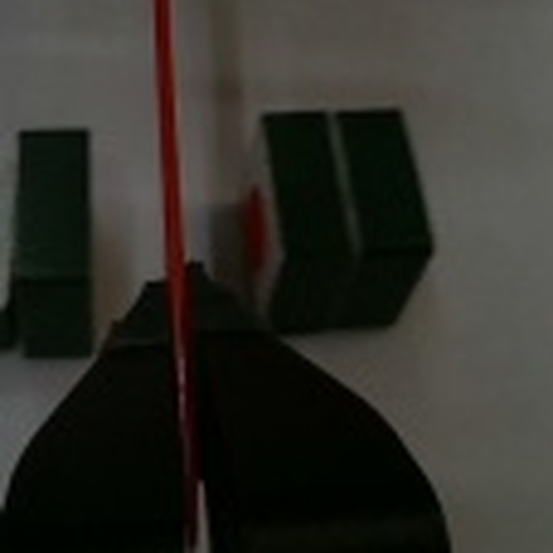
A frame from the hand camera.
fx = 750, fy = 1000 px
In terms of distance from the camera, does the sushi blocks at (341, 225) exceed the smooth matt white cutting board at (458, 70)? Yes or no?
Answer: no
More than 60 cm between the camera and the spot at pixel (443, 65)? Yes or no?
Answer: no
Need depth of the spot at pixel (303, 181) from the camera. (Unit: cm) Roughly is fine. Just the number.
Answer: 20
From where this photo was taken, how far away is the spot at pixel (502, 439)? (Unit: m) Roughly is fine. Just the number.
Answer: 0.23
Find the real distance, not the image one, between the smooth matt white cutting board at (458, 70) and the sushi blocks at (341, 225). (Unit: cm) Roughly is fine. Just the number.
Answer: 11
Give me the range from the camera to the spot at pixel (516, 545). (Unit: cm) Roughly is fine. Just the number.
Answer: 22
